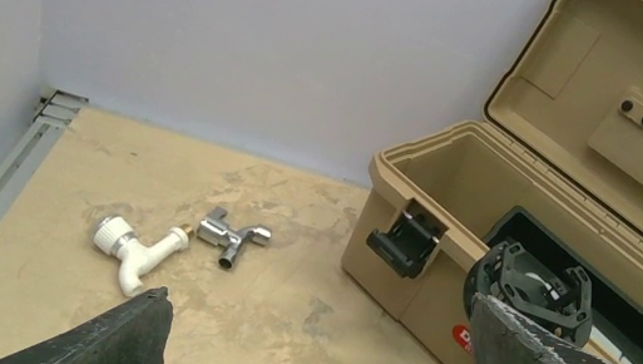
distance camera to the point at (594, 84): 65.4 cm.
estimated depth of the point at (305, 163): 82.0 cm.
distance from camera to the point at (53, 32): 73.4 cm.
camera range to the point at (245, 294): 59.9 cm.
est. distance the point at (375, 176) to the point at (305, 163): 26.9 cm.
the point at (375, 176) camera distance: 56.4 cm.
